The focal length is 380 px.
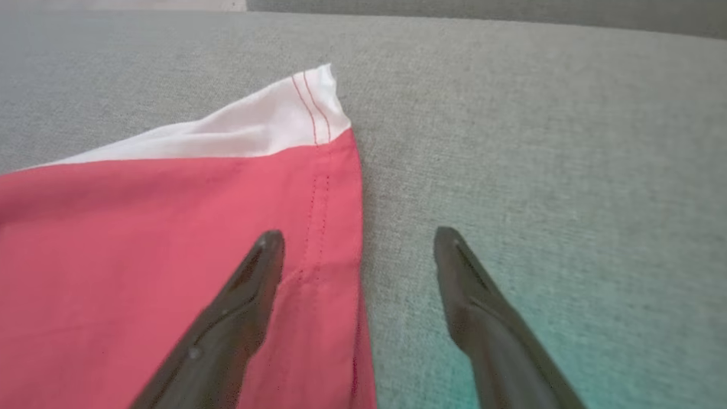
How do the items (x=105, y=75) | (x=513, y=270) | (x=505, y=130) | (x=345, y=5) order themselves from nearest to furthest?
(x=513, y=270)
(x=505, y=130)
(x=105, y=75)
(x=345, y=5)

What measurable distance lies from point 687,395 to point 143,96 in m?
0.26

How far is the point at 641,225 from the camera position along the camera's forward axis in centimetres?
12.6

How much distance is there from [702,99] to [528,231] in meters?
0.10

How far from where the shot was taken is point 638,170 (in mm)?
137

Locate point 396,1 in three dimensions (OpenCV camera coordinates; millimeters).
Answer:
(27, -166, 311)

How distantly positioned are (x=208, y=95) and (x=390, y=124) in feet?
0.33

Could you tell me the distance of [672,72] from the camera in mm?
162

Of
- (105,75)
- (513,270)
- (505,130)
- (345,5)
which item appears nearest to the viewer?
(513,270)

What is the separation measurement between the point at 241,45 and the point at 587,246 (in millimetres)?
200

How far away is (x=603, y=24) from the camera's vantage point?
27.1cm

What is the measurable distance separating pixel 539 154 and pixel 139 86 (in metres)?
0.21

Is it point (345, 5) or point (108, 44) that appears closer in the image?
point (108, 44)

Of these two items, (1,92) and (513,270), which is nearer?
(513,270)

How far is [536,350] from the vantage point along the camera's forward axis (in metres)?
0.07

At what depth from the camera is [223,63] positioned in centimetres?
20.9

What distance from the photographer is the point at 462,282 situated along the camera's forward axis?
0.09 meters

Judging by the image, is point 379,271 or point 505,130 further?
point 505,130

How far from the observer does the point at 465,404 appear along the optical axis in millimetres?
106

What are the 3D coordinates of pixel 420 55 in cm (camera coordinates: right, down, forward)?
(2.8, -7.3, 18.7)

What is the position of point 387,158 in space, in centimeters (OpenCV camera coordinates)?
(1.0, -1.9, 15.3)

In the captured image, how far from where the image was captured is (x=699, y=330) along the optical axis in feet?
0.35
